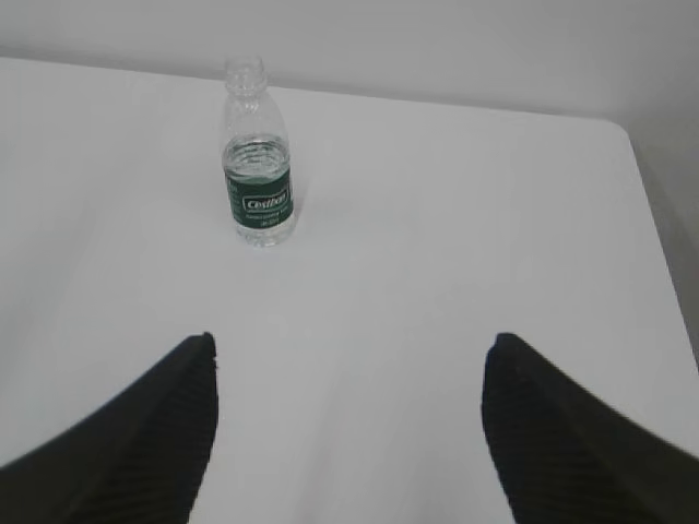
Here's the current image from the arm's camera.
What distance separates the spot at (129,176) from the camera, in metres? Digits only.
0.583
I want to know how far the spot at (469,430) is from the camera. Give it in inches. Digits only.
15.6
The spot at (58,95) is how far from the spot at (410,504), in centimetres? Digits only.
62.8
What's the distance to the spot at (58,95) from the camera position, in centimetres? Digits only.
67.7
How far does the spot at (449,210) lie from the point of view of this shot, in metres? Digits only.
0.558
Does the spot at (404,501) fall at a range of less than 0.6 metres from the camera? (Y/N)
Y
